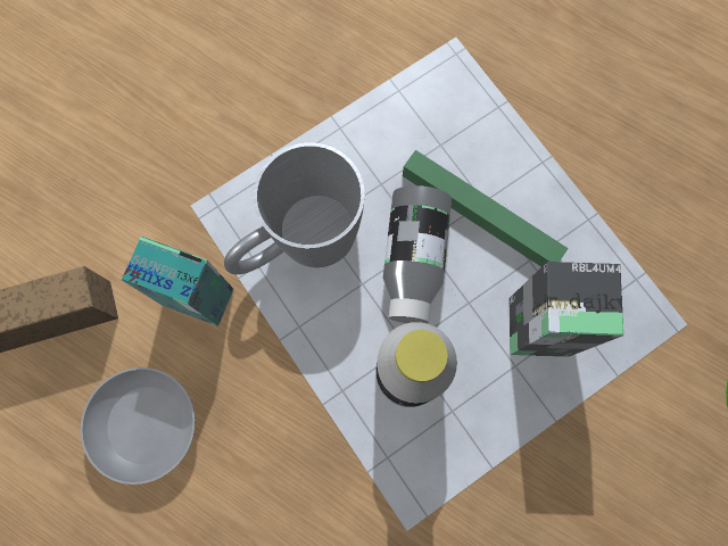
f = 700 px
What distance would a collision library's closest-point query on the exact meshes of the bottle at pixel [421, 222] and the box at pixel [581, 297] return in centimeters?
approx. 5.3 centimeters
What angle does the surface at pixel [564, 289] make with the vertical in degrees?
approx. 90°
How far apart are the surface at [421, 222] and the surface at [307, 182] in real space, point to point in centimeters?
approx. 9.5 centimeters
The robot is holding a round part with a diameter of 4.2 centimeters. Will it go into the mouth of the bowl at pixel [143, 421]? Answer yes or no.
yes
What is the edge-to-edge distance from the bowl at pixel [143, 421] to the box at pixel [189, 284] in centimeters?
approx. 4.6 centimeters
